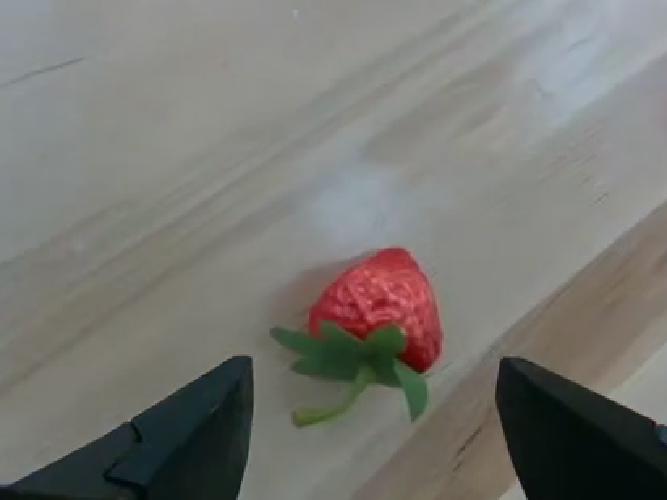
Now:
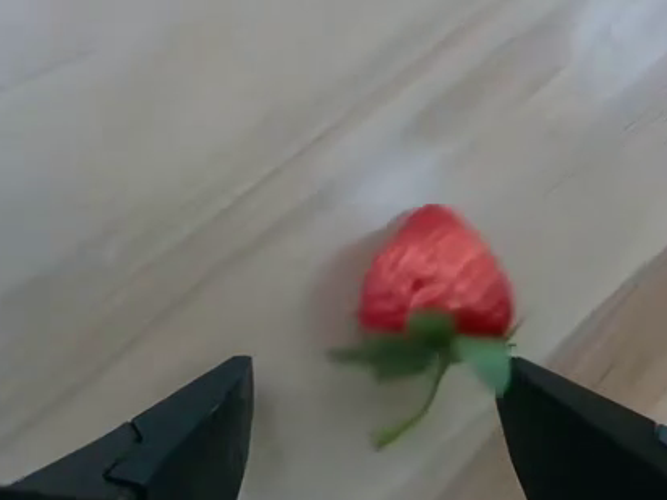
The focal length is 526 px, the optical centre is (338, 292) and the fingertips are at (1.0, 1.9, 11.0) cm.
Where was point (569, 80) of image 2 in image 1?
[504, 121]
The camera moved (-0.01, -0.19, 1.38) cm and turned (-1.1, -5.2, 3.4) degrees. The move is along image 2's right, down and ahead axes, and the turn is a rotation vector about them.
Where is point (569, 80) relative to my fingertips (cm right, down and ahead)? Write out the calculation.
In image 1: (504, 121)
Lens distortion: small
Corrected for the turn = (504, 121) rotated by (1.1, 5.2, -3.4) degrees = (548, 92)
Parallax in x = 548 − 569 = -21 px
Pixels from centre = 548 − 338 = 210 px
Depth = (focal length × move right − pixels from centre × move ahead) ÷ parallax = (526 × (-0.01) − 210 × 1.38) ÷ (-21) = (-5.26 − 289.8) ÷ (-21) = -295.06 ÷ (-21) = 14.1 cm
Right of the camera = (x − centre x) × depth ÷ focal length = (569 − 338) × 14.1 ÷ 526 = 6.2 cm
Down from the camera = (y − centre y) × depth ÷ focal length = (80 − 292) × 14.1 ÷ 526 = -5.7 cm
Offset = (right, down, depth) − fingertips = (6.2, -5.7, 14.1) − (1.0, 1.9, 11.0) = (5.2, -7.6, 3.1) cm
Would closing now pinch that exact spot? no
